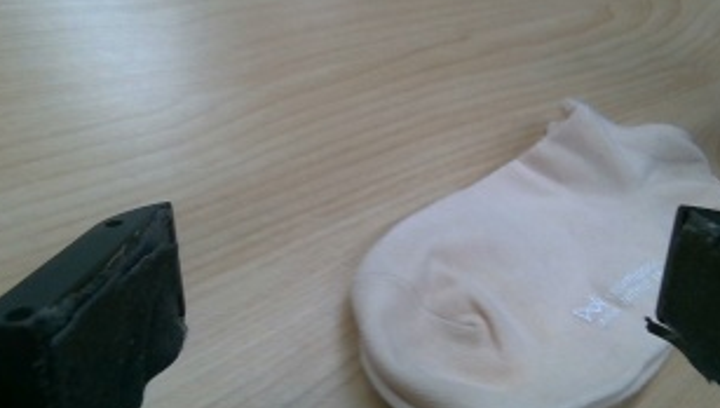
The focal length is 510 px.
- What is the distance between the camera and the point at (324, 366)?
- 13.4 centimeters
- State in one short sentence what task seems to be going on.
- The gripper seems to be reaching for a pale pink sock on a wooden surface.
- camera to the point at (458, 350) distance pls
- 12.9 centimeters
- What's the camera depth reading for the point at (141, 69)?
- 19.9 centimeters
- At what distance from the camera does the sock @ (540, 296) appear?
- 15.6 centimeters
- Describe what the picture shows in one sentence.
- Two dark gripper fingers are at the left and right edges of the view, with a pale pink ankle sock, possibly a folded pair, lying on a light wood-grain surface.
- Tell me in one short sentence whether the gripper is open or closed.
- The gripper is open.
